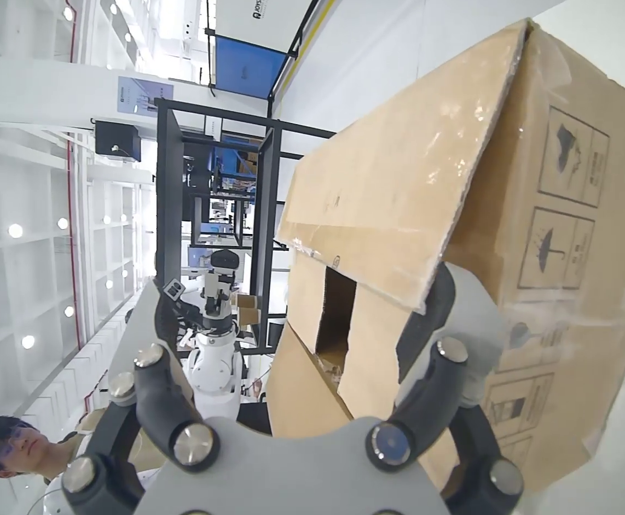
**Let me know the depth of pixel (19, 265). (in centimeters) Reply in plain English.**
The z-distance from the camera to pixel (19, 265) is 319.3 centimeters.

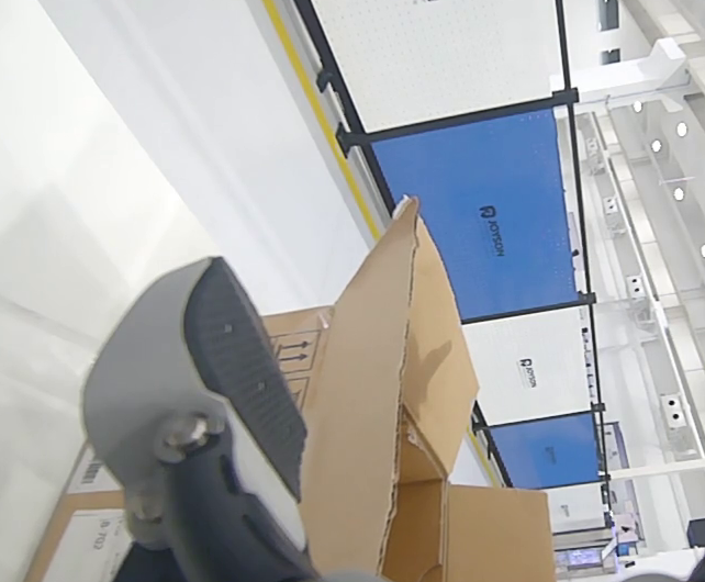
**Let me know the depth of pixel (279, 221). (in centimeters) Reply in plain English.**
The z-distance from the camera to pixel (279, 221) is 207.2 centimeters.

